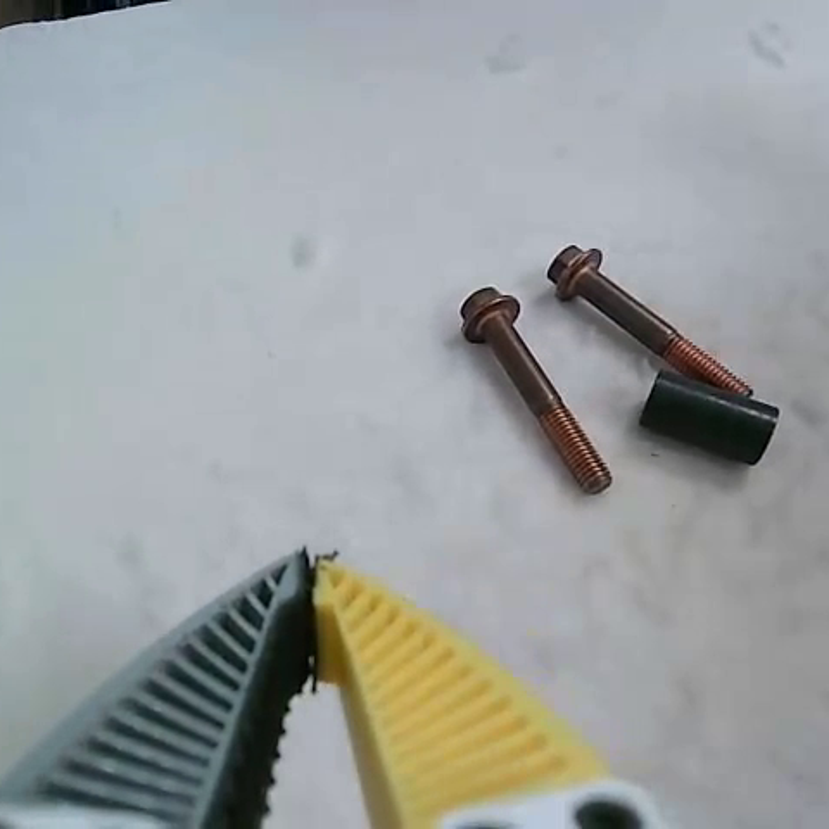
- Camera-to-loose sleeve range, in cm? No need to be exact. Just the number.
= 22
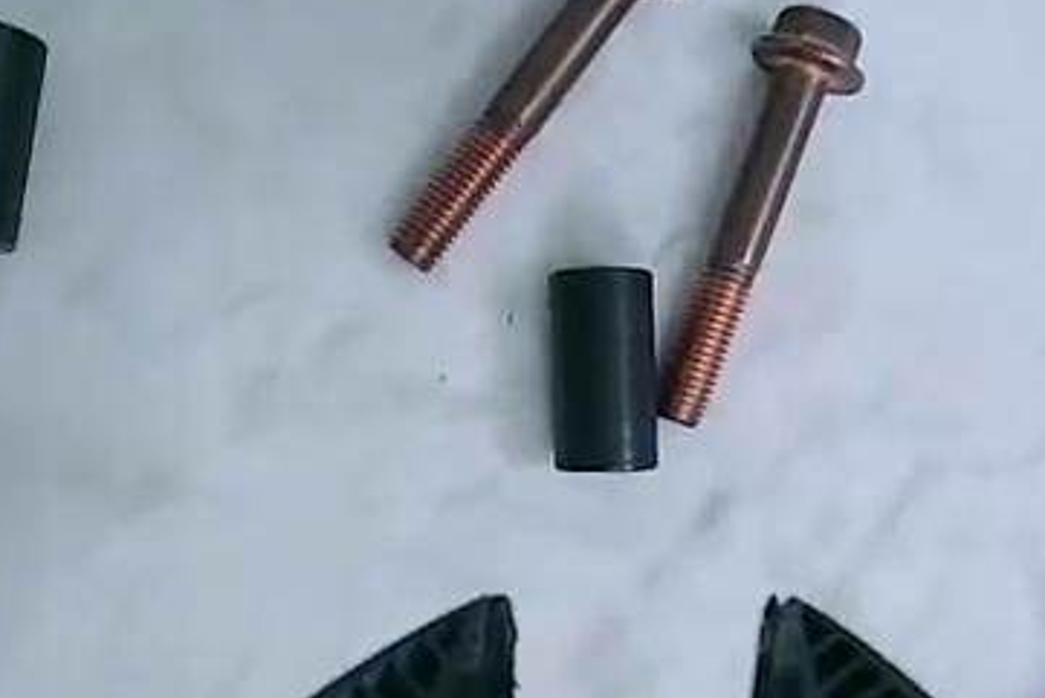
- Camera-to-black sleeve range, in cm? No need to be exact. Just the number.
= 22
